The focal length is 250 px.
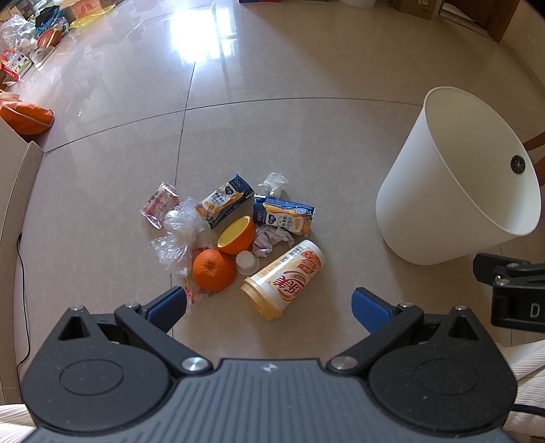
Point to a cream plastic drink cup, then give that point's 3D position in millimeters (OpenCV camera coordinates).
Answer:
(282,279), at (18, 75, 403)

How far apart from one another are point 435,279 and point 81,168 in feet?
3.040

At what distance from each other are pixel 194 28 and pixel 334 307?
1.109 metres

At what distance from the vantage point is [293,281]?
40.6 cm

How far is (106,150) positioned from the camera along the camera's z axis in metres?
0.563

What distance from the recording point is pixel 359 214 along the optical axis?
499mm

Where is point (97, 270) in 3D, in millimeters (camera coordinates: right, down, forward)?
(-387, 84, 467)

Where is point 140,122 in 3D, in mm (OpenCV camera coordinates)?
(-361, -304, 589)

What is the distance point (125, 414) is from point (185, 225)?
43.8cm

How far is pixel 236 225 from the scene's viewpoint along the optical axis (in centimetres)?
46.5

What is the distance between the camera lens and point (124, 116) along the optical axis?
0.600 m

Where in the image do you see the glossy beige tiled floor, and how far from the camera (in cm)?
(306, 143), 55.2 cm

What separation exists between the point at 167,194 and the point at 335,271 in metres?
0.377

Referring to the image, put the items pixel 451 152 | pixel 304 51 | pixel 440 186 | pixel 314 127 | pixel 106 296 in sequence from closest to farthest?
pixel 440 186 < pixel 451 152 < pixel 106 296 < pixel 314 127 < pixel 304 51

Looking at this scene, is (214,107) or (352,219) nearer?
(352,219)

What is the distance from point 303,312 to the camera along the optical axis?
44.5cm

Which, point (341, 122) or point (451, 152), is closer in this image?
point (451, 152)

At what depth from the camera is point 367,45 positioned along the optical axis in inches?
28.00

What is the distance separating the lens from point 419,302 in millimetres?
444
